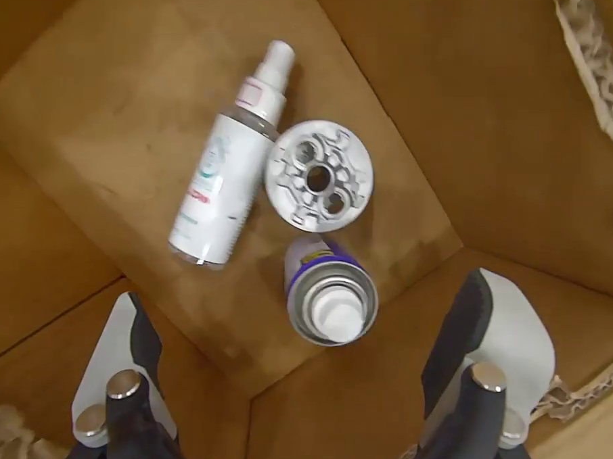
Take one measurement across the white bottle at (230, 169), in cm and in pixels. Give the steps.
Physical size ≈ 15.7 cm
Opposite edges: (193, 262), (282, 41)
Apparent size = √((282 - 193)² + (262 - 41)²) = 238 px
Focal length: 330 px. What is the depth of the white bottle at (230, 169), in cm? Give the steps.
Distance = focal length · physical size / apparent size = 330 · 15.7 / 238 = 21.8 cm
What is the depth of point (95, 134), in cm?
21.7
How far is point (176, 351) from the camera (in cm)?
24.0
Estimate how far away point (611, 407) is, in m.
0.119
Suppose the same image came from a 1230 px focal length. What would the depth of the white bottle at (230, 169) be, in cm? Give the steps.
Distance = focal length · physical size / apparent size = 1230 · 15.7 / 238 = 81.1 cm
